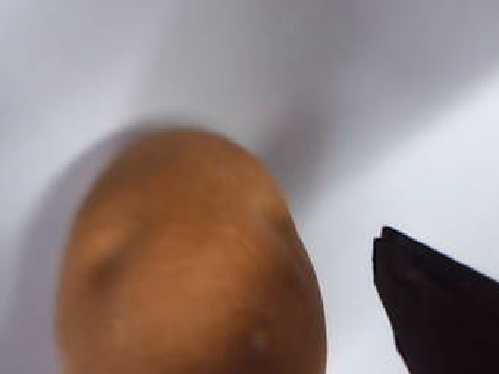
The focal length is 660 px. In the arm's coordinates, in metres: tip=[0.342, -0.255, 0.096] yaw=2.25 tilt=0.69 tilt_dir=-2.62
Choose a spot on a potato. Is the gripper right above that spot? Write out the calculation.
Potato: pixel (188, 301)
Where the gripper would land: (138, 266)
Offset right in the image ~ 0.011 m
Offset up in the image ~ -0.009 m
Image right, in the arm's axes = (cos(yaw), sin(yaw)) = (cos(2.25), sin(2.25)) = (-0.628, 0.778)
Image up, in the arm's axes = (-sin(yaw), cos(yaw)) = (-0.778, -0.628)
Move = offset right * image right + offset up * image up = 0.011 * (-0.628, 0.778) + (-0.009) * (-0.778, -0.628) = (0.000, 0.014) m
New position = tip + move = (0.342, -0.255) + (0.000, 0.014) = (0.342, -0.241) m
Length of the move = sqrt(0.000**2 + 0.014**2) = 0.014 m
Lined up (within 0.02 m)? 0.014 < 0.02, so yes
